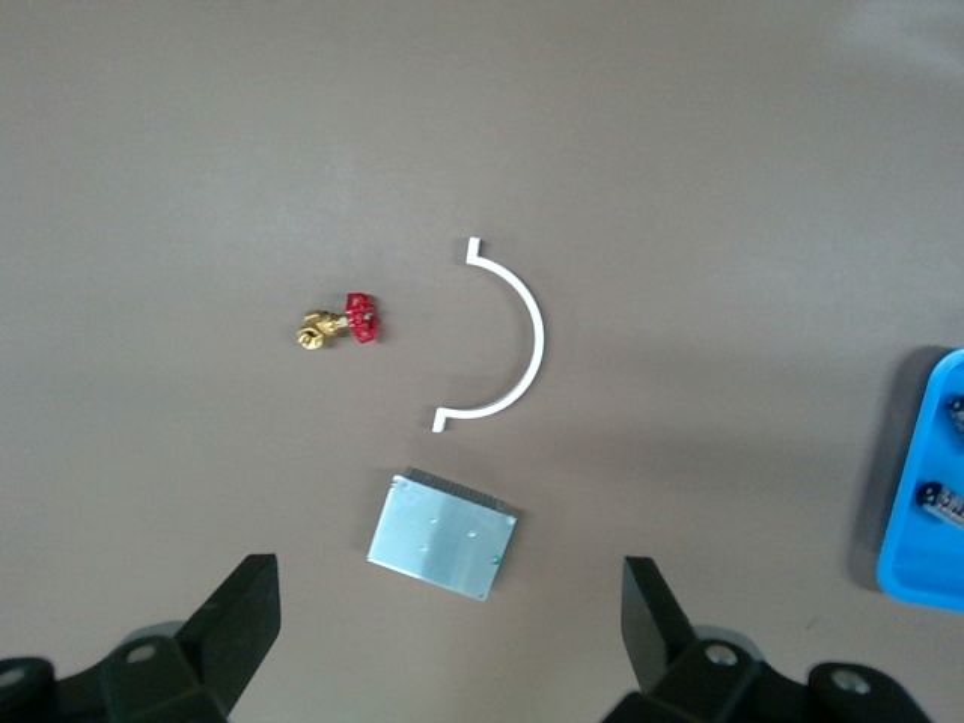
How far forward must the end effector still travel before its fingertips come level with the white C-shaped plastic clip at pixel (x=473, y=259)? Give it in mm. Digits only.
425
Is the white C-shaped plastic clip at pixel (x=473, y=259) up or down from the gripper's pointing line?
up
